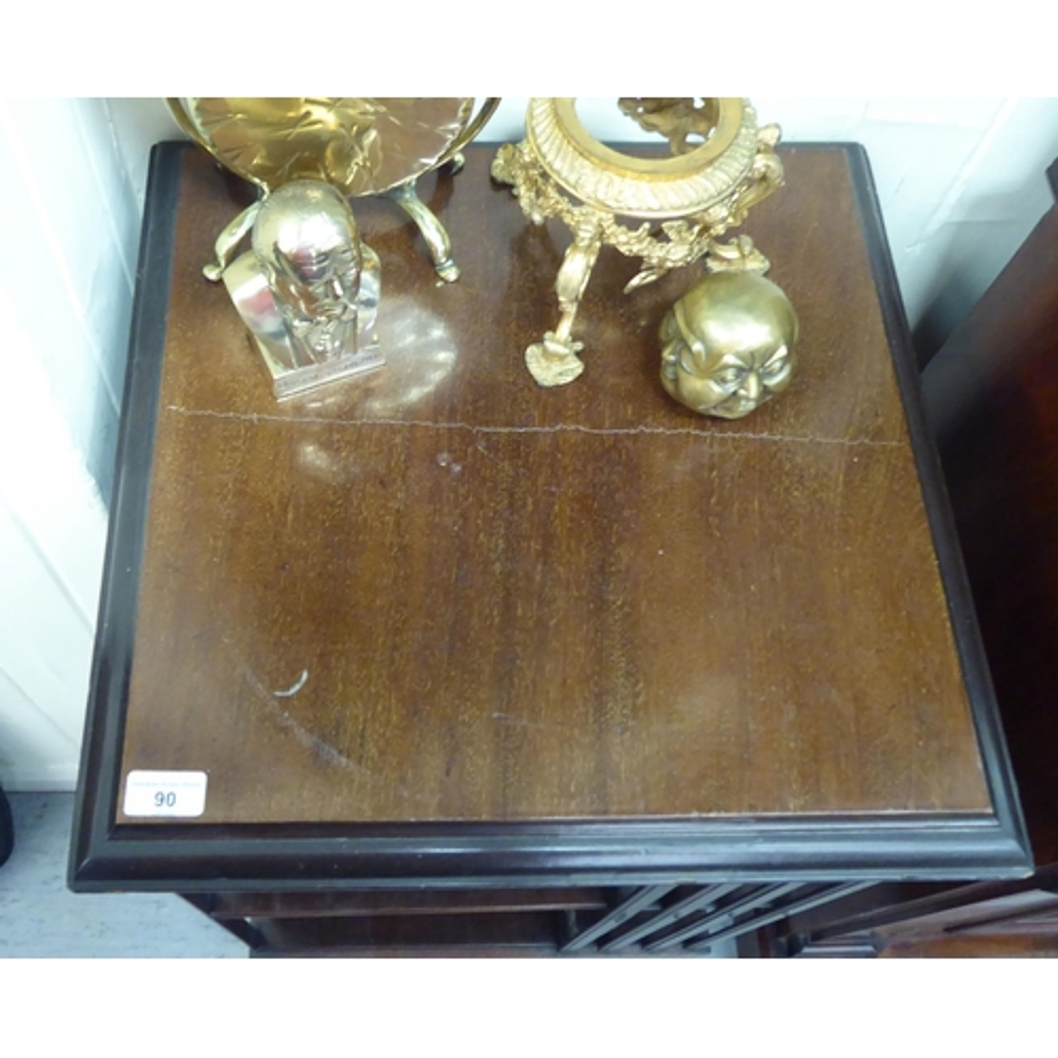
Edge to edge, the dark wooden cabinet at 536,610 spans 0.47m.
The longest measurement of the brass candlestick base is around 0.18m.
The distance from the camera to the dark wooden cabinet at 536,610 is 0.77m.
